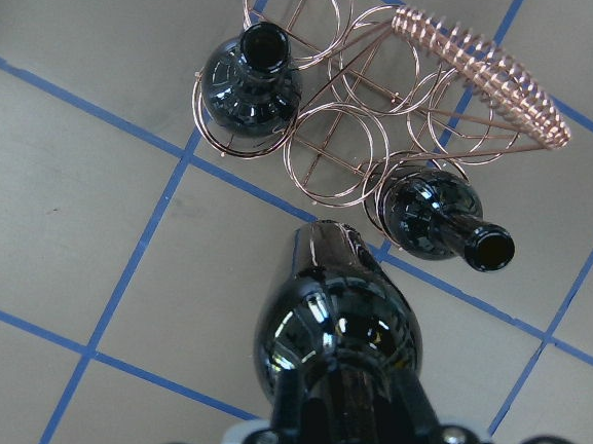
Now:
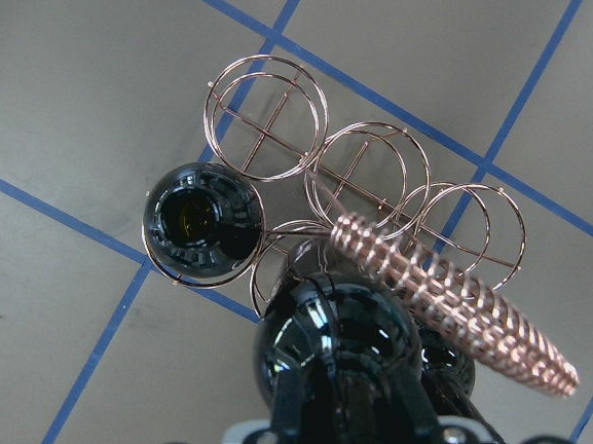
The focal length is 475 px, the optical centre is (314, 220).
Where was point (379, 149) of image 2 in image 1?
[392, 46]
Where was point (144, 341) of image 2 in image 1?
[185, 229]
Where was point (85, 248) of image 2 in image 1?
[129, 144]
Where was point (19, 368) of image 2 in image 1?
[74, 256]
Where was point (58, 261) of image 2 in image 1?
[104, 157]
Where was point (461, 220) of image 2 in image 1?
[466, 112]
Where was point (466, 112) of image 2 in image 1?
[469, 10]
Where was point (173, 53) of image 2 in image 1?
out of view
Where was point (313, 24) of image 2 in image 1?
out of view
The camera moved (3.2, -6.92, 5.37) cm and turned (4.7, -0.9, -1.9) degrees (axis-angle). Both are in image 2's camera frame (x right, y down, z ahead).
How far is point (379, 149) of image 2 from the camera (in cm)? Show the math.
In image 1: (392, 46)
Lens distortion: small
Corrected for the turn = (392, 46) rotated by (-4.7, 0.9, 1.9) degrees = (403, 91)
Parallax in y = 91 − 149 = -58 px
Pixels from centre = 91 − 220 = -129 px
Depth = (focal length × move down − pixels from centre × move ahead) ÷ parallax = (475 × (-6.92) − (-129) × 5.37) ÷ (-58) = (-3287 − (-692.73)) ÷ (-58) = -2594.27 ÷ (-58) = 44.7 cm
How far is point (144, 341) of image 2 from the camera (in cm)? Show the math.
In image 1: (185, 229)
Lens distortion: small
Corrected for the turn = (185, 229) rotated by (-4.7, 0.9, 1.9) degrees = (192, 264)
Parallax in y = 264 − 341 = -77 px
Pixels from centre = 264 − 220 = 44 px
Depth = (focal length × move down − pixels from centre × move ahead) ÷ parallax = (475 × (-6.92) − 44 × 5.37) ÷ (-77) = (-3287 − 236.28) ÷ (-77) = -3523.28 ÷ (-77) = 45.8 cm
